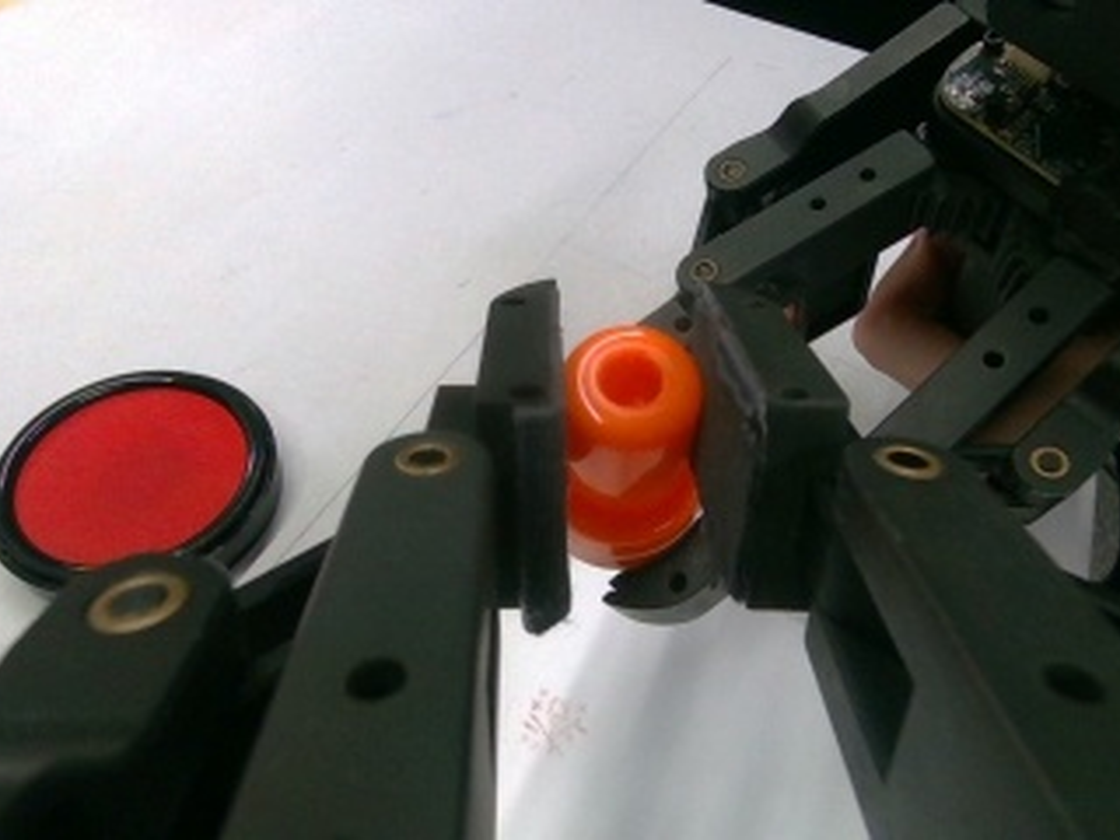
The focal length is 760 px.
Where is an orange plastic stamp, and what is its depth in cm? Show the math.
Position in the image: (631, 379)
Edges: (635, 327), (635, 565)
Apparent size = 565 - 327 = 238 px
True size ~ 3.3 cm
Depth = focal length * true size / apparent size = 760 * 3.3 / 238 = 10.5 cm
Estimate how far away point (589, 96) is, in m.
0.360
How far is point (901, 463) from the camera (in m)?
0.075
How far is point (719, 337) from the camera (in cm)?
9.5
